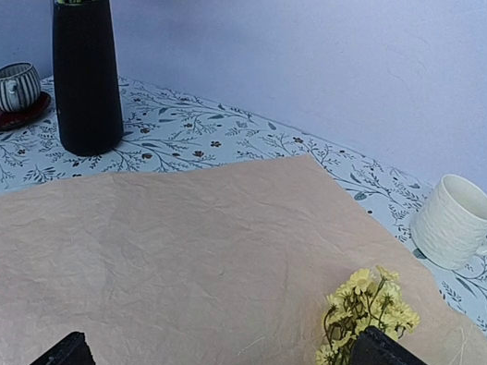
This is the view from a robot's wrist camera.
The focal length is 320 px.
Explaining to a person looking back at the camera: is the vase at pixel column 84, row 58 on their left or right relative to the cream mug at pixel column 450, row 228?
right
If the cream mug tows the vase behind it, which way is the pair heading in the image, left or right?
right
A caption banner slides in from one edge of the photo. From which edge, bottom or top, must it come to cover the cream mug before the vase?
bottom
